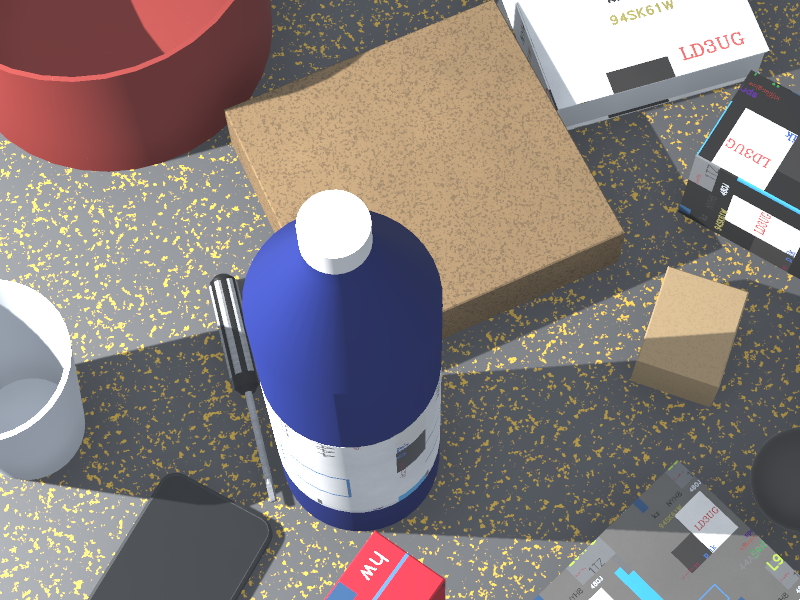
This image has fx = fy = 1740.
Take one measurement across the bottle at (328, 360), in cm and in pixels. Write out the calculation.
True size: about 8.7 cm
Endpoints: (254, 360), (441, 360)
Size in pixels = 441 - 254 = 187 px
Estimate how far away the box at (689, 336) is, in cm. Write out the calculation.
True size: about 6.7 cm
Endpoints: (671, 393), (709, 279)
Size in pixels = sqrt((709 - 671)^2 + (393 - 279)^2) = 120 px
Distance from the camera = focal length * true size / size in pixels = 1740 * 6.7 / 120 = 97.2 cm
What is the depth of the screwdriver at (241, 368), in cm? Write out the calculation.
True size: about 13.6 cm
Endpoints: (221, 274), (271, 501)
Size in pixels = sqrt((271 - 221)^2 + (501 - 274)^2) = 232 px
Distance from the camera = focal length * true size / size in pixels = 1740 * 13.6 / 232 = 102.0 cm
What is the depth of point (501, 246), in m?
0.976
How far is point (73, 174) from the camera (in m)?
1.045
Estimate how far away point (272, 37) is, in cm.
107.9
